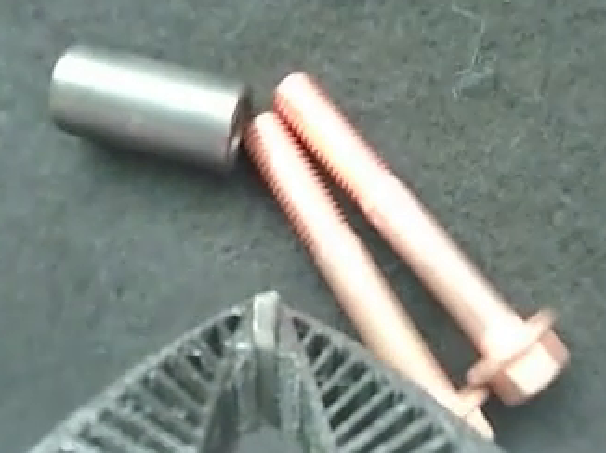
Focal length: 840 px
[request] Quick one: depth of the sleeve at x=147, y=108?
[reply] 158 millimeters
[request] What's the range from the camera to the surface at x=32, y=38?
[reply] 172 millimeters
[request] Looking at this photo, what's the depth of the bolts at x=409, y=227?
[reply] 157 millimeters
[request] Camera-to-surface at x=580, y=340 range?
[reply] 168 millimeters
[request] is the camera less than 100 millimeters away from the surface at x=560, y=366
[reply] No
[request] What is the distance between the camera and the surface at x=504, y=366?
[reply] 151 millimeters
[request] Please tell me the depth of the surface at x=532, y=129 as seen from the camera.
[reply] 168 millimeters
